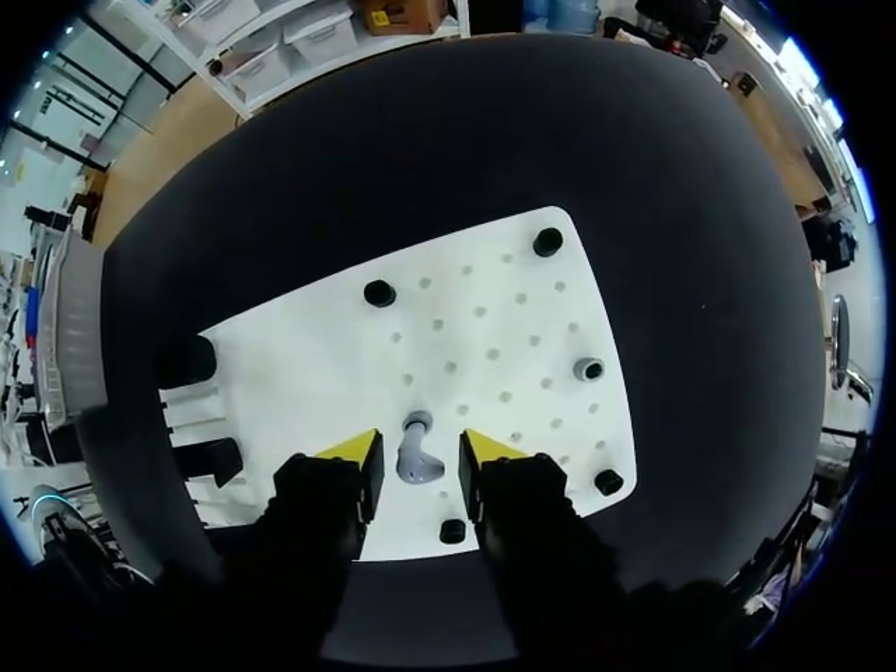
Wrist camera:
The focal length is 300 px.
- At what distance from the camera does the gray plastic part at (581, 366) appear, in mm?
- 117 mm
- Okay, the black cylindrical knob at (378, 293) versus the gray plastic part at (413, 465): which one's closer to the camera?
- the gray plastic part
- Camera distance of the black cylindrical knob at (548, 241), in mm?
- 119 mm
